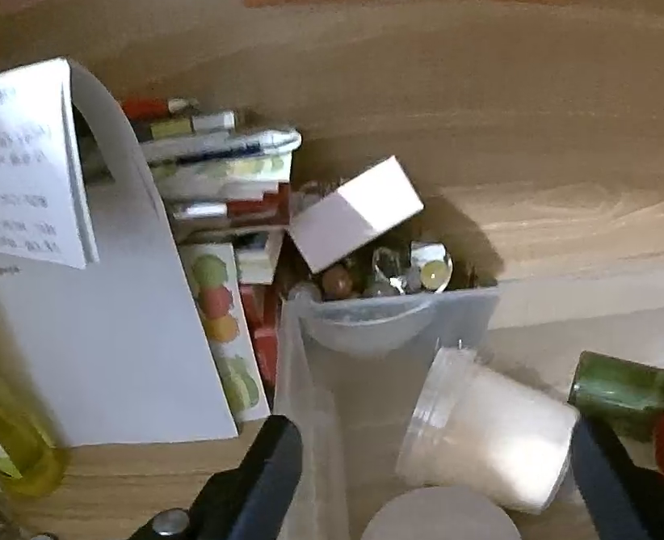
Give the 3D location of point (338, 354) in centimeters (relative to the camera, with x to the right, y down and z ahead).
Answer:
(0.3, 4.3, 25.1)

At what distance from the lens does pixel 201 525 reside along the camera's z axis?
0.076 metres

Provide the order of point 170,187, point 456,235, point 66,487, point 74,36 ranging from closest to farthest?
point 170,187
point 66,487
point 74,36
point 456,235

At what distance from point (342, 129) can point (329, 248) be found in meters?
0.091

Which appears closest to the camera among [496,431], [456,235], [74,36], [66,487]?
[496,431]

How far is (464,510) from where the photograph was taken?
175 mm

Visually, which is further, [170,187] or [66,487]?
[66,487]

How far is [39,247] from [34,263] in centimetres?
6.7

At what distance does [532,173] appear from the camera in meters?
0.338

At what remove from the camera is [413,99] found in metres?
0.310

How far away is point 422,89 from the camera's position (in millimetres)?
307

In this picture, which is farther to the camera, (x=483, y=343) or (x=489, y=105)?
(x=489, y=105)

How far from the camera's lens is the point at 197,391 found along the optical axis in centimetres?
25.6

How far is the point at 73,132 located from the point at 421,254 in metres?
0.214

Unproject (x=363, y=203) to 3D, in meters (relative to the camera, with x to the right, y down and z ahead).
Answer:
(0.016, -0.036, 0.268)

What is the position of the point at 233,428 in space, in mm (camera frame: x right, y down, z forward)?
(-58, 88, 270)

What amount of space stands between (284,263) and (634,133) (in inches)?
10.94

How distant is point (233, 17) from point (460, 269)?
0.240 meters

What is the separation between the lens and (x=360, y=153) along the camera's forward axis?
1.075 feet

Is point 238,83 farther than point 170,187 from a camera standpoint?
Yes

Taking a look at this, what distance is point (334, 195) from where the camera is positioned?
0.268 metres

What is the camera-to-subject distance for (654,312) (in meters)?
0.247

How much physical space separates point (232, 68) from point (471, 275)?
0.226 meters
